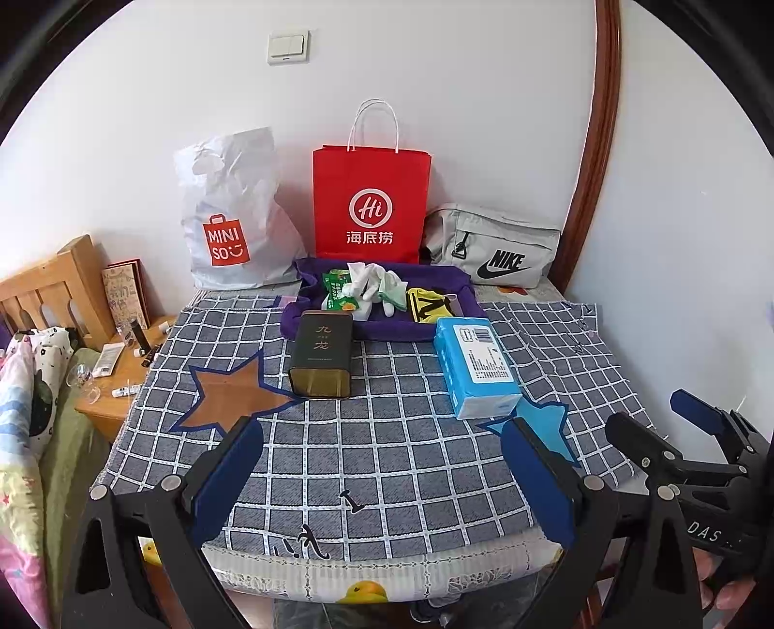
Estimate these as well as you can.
### Say someone nudges the white Miniso bag at (228, 218) straight toward the middle of the picture. Would it slide right or left?
Right

### Which direction, left or right, should a viewer glance to move from the brown star over to the grey Nike pouch at (494, 247) in this picture?
Right

### Would a leftward swipe starting at the grey Nike pouch at (494, 247), as seen by the camera, head toward the green packet at (336, 295)?
Yes

### If the brown star were shoved sideways into the yellow-black pouch at (428, 305), which side of the brown star would take the hit, left or right, as the camera sees it?
Right

### Would the part of the white Miniso bag at (228, 218) survive a crop that discards the left half of the image?
No

### When handing tools across in bottom-to-top image order, which of the brown star or the green packet at (336, 295) passes over last?
The green packet

